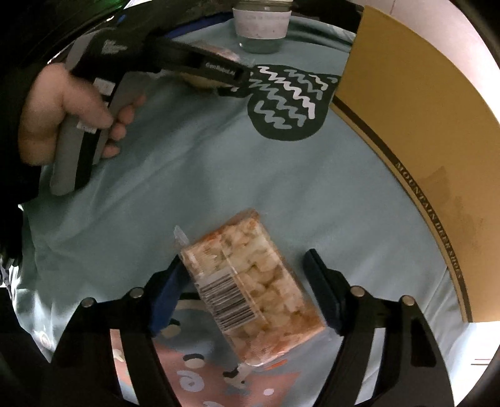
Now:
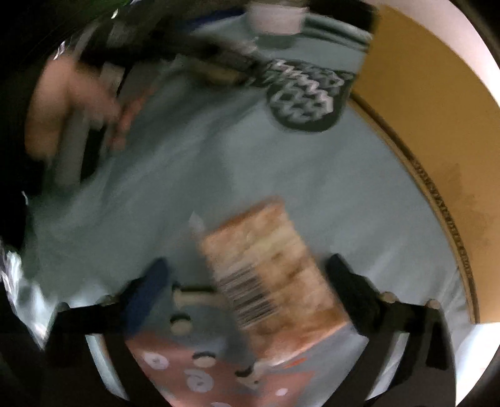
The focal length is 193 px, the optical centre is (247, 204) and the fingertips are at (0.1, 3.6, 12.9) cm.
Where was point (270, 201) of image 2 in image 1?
[246, 214]
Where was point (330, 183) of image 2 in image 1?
[312, 191]
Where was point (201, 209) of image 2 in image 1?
[185, 220]
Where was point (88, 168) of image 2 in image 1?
[82, 177]
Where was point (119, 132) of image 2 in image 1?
[112, 139]
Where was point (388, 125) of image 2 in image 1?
[371, 129]
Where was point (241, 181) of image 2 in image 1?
[223, 192]
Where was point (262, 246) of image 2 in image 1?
[239, 256]
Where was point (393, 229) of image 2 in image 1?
[379, 232]
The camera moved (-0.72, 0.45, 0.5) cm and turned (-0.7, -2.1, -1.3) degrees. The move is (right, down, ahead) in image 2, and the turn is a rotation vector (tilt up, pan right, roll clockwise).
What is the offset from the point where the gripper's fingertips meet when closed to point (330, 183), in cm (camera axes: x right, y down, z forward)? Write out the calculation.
Same point in image 1: (312, 191)
Lens distortion: too large to triangulate
Depth by eye ≈ 12.8 cm
Right of the camera ≈ 5.9 cm
Down from the camera ≈ -1.5 cm
From the fingertips = (right, down, depth) − fingertips = (5.9, -1.5, 12.8) − (0.1, 3.6, 12.9) = (5.8, -5.1, -0.1) cm
Would the fingertips close on that exact spot? no
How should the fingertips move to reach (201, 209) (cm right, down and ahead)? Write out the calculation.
Same point in image 1: (185, 220)
Lens distortion: small
With the camera's turn undone = (185, 220) rotated by (0.7, 2.1, 1.3) degrees = (192, 216)
Shift in x = 192 − 201 = -9 px, too small to triangulate
Depth by eye ≈ 12.2 cm
Right of the camera = (x − centre x) × depth / focal length = (201 − 247) × 12.2 / 193 = -2.9 cm
Down from the camera = (y − centre y) × depth / focal length = (209 − 204) × 12.2 / 193 = 0.3 cm
From the fingertips = (right, down, depth) − fingertips = (-2.9, 0.3, 12.2) − (0.1, 3.6, 12.9) = (-3.0, -3.3, -0.7) cm
Would the fingertips close on that exact spot? no
